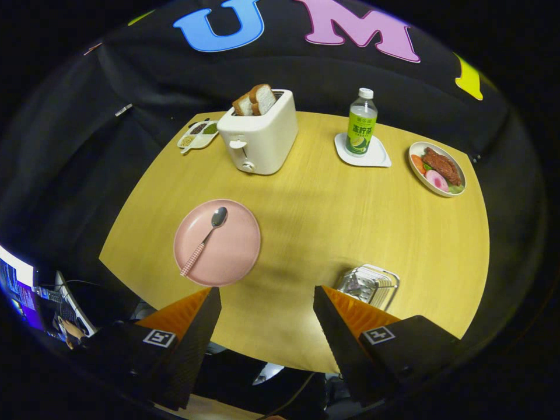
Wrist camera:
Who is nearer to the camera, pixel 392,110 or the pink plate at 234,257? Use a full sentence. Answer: Between pixel 392,110 and the pink plate at 234,257, the one closer to the camera is the pink plate at 234,257.
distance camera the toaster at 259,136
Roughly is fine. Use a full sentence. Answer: From where the picture was taken, the toaster at 259,136 is about 35 centimetres away.
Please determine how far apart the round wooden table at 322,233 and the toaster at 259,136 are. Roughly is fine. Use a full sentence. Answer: Taking depth into account, the round wooden table at 322,233 and the toaster at 259,136 are 25 centimetres apart.
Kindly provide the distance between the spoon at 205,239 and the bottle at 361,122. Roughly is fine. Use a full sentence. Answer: In the real scene, the spoon at 205,239 and the bottle at 361,122 are separated by 44 centimetres, point to point.
